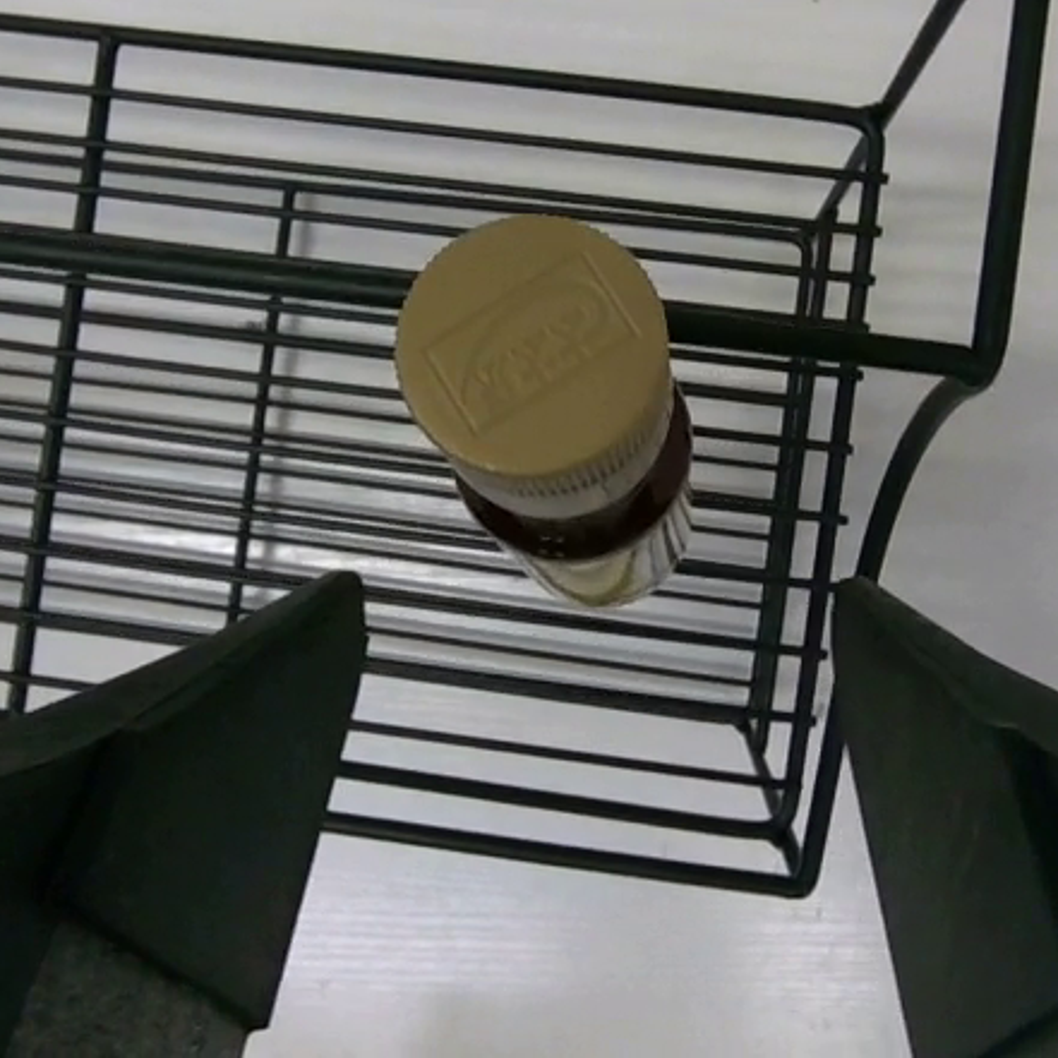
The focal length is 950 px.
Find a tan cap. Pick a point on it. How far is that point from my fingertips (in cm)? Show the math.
Where the fingertips would meet: at (593, 596), depth ≈ 14.9 cm
Tan cap: at (538, 361), depth ≈ 9.5 cm
Forward = object depth − fingertip depth = 9.5 − 14.9 = -5.4 cm
Right of the fingertips ≈ -0.3 cm
Down from the fingertips ≈ -3.1 cm
Straight-line distance = √(forward² + right² + down²) = √((-5.4)² + (-0.3)² + (-3.1)²) = 6.2 cm
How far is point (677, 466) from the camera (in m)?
0.140
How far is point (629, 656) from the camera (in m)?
0.382
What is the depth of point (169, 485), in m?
0.390
